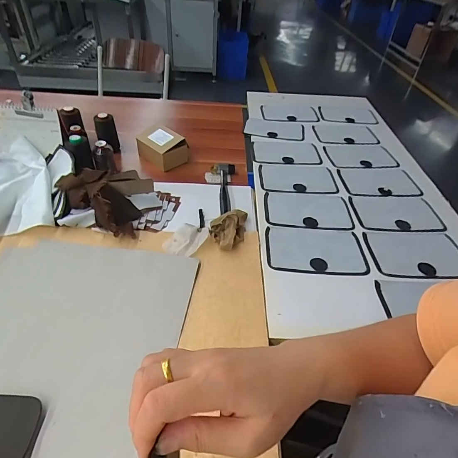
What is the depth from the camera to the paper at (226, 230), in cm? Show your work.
Edge pixels: (229, 211), (228, 250)
Real size across the view ≈ 9.4 cm
Size in the image = √((229 - 228)² + (250 - 211)²) = 39 px
Focal length ≈ 320 px
Depth = focal length · real size / size in the image = 320 · 9.4 / 39 = 77.1 cm
